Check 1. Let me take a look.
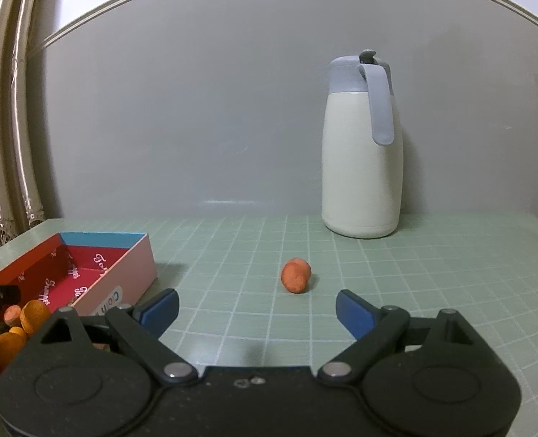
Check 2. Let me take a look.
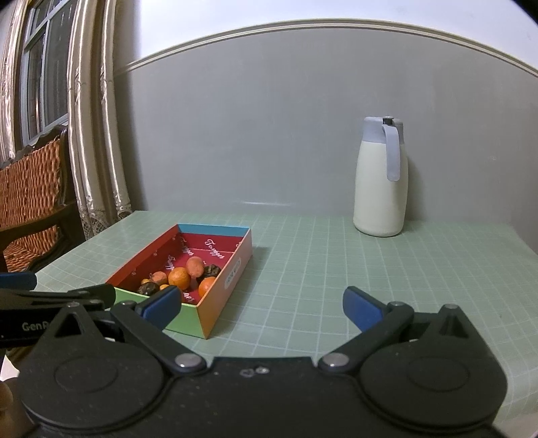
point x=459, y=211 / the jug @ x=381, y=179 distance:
32.5 cm
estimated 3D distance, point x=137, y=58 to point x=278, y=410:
101.0 cm
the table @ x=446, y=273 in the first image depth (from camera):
27.5 cm
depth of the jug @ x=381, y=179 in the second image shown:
47.3 cm
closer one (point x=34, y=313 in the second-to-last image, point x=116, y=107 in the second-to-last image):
point x=34, y=313 in the second-to-last image
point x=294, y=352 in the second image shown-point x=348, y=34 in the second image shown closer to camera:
point x=294, y=352 in the second image shown
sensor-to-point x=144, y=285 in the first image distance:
27.0 cm
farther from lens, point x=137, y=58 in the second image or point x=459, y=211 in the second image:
point x=137, y=58 in the second image
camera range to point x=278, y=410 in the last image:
4.1 cm
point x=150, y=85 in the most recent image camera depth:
68.1 cm
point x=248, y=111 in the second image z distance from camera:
63.5 cm
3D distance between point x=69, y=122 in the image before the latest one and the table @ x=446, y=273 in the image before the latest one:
83.2 cm
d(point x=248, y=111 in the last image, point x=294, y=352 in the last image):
59.8 cm
